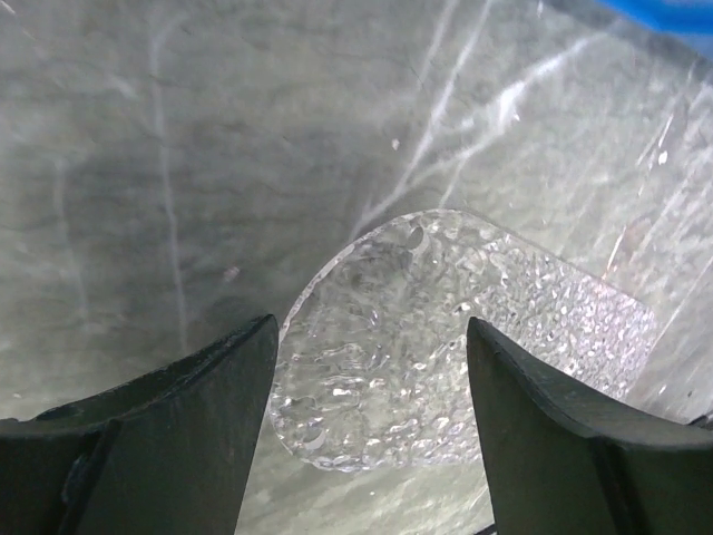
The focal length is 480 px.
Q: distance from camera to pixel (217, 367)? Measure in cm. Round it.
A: 10 cm
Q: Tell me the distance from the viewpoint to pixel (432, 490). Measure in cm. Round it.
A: 26 cm
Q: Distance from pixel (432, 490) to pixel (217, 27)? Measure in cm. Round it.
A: 24 cm
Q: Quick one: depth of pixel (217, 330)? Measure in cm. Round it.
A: 15 cm
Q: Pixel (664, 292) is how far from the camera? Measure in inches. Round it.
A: 12 in
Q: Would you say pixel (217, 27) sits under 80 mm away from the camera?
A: no
